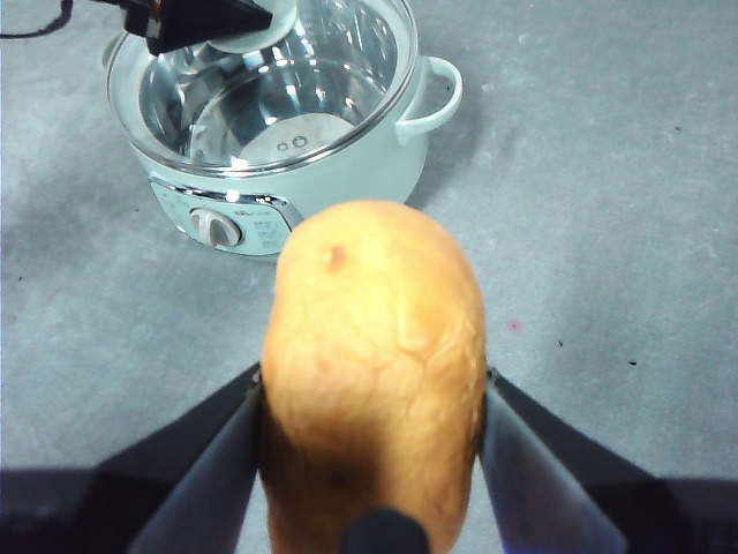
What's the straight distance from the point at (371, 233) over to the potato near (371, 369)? About 2.9 cm
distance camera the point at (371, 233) About 10.7 cm
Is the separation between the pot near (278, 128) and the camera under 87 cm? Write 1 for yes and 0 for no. 1
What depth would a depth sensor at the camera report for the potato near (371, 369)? About 9.5 cm
